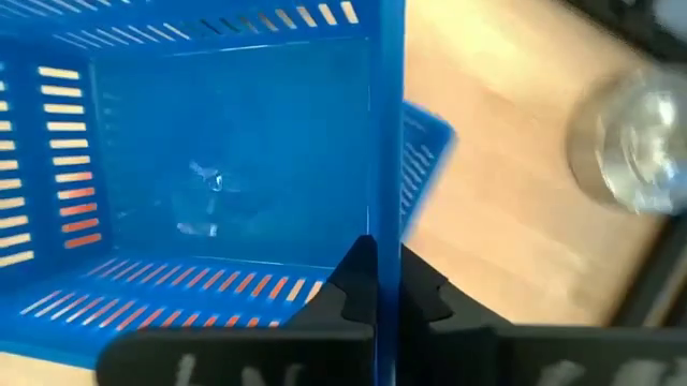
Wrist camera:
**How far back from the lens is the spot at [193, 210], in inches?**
It's about 6.9 inches away.

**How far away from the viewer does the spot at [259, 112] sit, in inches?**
It's 6.1 inches away.

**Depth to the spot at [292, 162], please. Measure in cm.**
15.5 centimeters or so.

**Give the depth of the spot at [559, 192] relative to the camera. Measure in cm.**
About 33.1 centimeters.

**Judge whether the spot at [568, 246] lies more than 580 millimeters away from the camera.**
No.

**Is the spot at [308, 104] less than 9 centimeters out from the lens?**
No.

